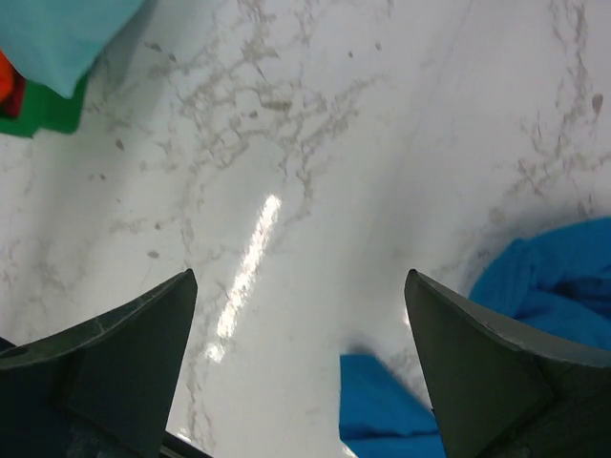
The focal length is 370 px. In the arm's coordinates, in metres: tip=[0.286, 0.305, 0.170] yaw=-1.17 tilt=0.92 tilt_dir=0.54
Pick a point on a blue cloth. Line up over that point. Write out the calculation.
Blue cloth: at (52, 38)
Where the gripper would land: (335, 264)
Error right in the picture ≈ -0.169 m
Error up in the picture ≈ 0.148 m
Picture right, in the arm's axes = (cos(yaw), sin(yaw)) = (cos(-1.17), sin(-1.17)) = (0.390, -0.921)
Picture up, in the arm's axes = (-sin(yaw), cos(yaw)) = (0.921, 0.390)
Move = error right × picture right + error up × picture up = -0.169 × (0.390, -0.921) + 0.148 × (0.921, 0.390) = (0.070, 0.213) m
New position = tip + move = (0.286, 0.305) + (0.070, 0.213) = (0.356, 0.518) m
Distance to move = √(0.070² + 0.213²) = 0.224 m
Lined up already (within 0.02 m)? 0.224 ≥ 0.02, so no
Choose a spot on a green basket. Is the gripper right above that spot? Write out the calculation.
Green basket: at (45, 110)
Where the gripper would land: (335, 264)
Error right in the picture ≈ -0.227 m
Error up in the picture ≈ 0.125 m
Picture right, in the arm's axes = (cos(yaw), sin(yaw)) = (cos(-1.17), sin(-1.17)) = (0.390, -0.921)
Picture up, in the arm's axes = (-sin(yaw), cos(yaw)) = (0.921, 0.390)
Move = error right × picture right + error up × picture up = -0.227 × (0.390, -0.921) + 0.125 × (0.921, 0.390) = (0.027, 0.258) m
New position = tip + move = (0.286, 0.305) + (0.027, 0.258) = (0.313, 0.563) m
Distance to move = √(0.027² + 0.258²) = 0.259 m
Lined up (within 0.02 m)? 0.259 ≥ 0.02, so no
